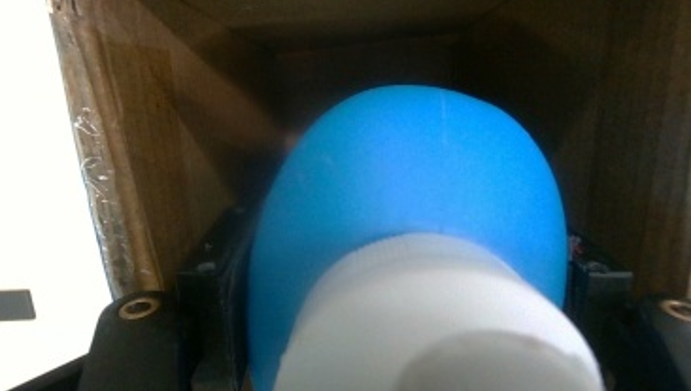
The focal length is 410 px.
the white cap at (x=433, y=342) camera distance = 48mm.
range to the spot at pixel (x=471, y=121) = 75mm.
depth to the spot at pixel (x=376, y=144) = 73mm.
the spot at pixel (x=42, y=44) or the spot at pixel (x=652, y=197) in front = The spot at pixel (x=652, y=197).
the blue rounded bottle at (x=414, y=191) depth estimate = 71mm.
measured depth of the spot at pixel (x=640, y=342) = 64mm.
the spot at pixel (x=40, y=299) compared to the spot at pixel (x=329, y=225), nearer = The spot at pixel (x=329, y=225).
